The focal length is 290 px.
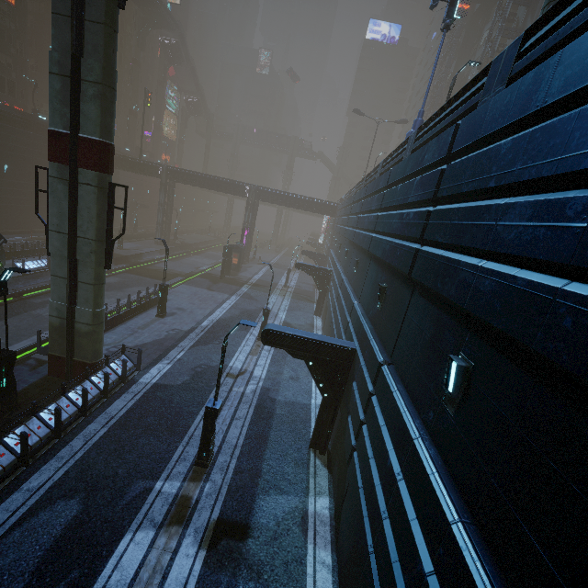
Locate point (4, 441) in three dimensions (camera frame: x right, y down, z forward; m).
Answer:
(-8.87, 4.51, 8.99)

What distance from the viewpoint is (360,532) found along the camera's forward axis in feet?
21.8

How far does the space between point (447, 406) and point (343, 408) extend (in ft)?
22.2

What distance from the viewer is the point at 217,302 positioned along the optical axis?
27188 mm

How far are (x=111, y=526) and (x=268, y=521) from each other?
14.5 feet

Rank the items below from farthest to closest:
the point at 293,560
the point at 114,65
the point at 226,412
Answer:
the point at 226,412 > the point at 114,65 > the point at 293,560

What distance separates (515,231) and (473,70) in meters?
53.6

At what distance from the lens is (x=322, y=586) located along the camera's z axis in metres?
7.82

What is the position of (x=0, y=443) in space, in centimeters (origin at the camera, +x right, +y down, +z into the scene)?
(-892, 454, 894)

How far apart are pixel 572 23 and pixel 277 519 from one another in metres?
12.9

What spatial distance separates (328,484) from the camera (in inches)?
429

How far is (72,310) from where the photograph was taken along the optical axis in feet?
40.0

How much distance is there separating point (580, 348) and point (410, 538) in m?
3.96

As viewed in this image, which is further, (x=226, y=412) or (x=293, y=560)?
(x=226, y=412)

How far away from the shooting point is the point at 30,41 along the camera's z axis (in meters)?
48.5

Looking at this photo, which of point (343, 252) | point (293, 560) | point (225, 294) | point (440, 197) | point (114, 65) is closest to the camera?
point (440, 197)

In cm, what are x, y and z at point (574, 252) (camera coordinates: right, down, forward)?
(276, -41, 289)

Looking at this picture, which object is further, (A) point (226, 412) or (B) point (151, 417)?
(A) point (226, 412)

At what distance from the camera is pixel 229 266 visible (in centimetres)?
3741

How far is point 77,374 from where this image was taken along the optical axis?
12953 millimetres

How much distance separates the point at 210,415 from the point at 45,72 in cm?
7052

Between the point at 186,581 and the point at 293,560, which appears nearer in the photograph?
the point at 186,581

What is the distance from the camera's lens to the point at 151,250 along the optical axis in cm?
4234
